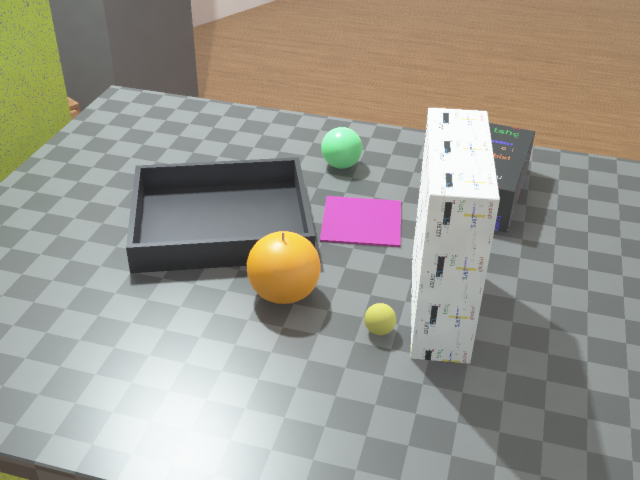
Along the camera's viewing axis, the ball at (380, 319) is 80.8 cm out.
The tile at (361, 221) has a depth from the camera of 99.1 cm.
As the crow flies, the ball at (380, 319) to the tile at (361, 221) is 21.1 cm.
